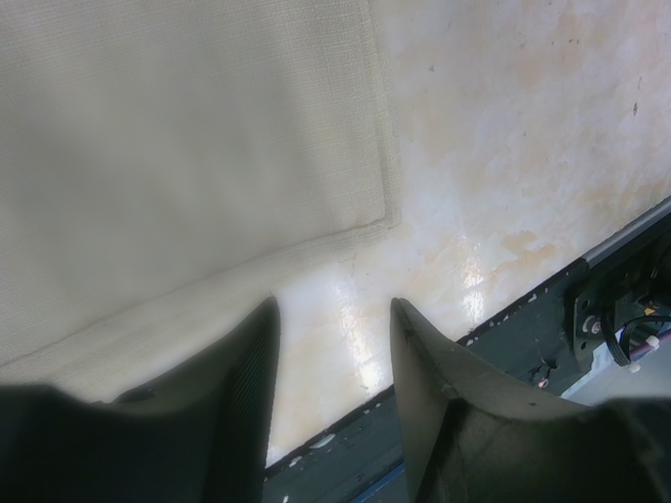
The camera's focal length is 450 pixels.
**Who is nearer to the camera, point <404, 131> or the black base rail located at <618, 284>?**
point <404, 131>

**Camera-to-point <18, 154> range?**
around 13.1 centimetres

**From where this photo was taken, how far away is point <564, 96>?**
around 23.4 centimetres

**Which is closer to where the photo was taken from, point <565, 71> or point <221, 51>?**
point <221, 51>

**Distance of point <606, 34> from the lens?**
around 23.2 centimetres

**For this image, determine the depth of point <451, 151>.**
around 21.1 centimetres

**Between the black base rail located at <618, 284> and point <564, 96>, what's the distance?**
around 15.8 centimetres

